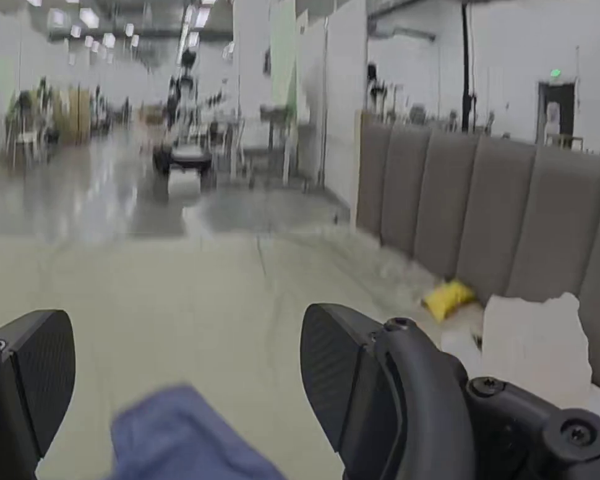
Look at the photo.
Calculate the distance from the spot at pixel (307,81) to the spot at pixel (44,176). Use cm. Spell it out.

Three hundred fifty centimetres

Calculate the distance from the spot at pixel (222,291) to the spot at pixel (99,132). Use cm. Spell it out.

Six hundred fifty-nine centimetres

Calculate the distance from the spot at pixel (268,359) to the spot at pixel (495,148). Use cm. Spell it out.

Sixty centimetres

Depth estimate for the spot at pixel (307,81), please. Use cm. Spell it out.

Three hundred eighty-one centimetres

